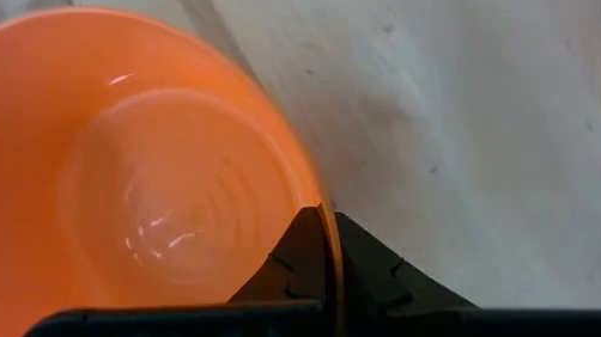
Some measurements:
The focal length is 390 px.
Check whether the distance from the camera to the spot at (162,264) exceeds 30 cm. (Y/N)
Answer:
N
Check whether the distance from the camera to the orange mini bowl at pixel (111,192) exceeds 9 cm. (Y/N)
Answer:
Y
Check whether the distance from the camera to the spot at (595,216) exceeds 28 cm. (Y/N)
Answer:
N
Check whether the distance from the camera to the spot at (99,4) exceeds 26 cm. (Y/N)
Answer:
N
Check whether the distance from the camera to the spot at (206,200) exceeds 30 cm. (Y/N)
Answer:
N
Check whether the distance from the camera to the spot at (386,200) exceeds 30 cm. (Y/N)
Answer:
N
